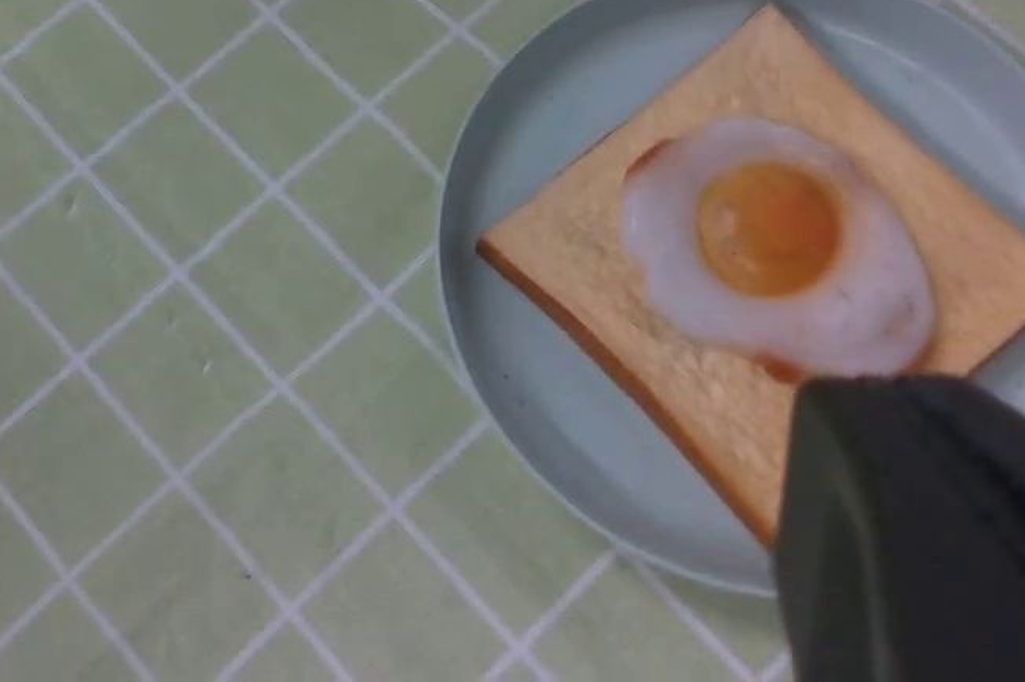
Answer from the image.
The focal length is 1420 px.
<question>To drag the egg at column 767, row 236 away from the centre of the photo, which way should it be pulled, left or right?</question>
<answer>right</answer>
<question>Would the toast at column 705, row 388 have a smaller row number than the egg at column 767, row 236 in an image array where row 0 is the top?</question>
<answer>no</answer>
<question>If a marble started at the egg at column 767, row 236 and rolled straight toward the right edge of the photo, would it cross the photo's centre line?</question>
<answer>no</answer>
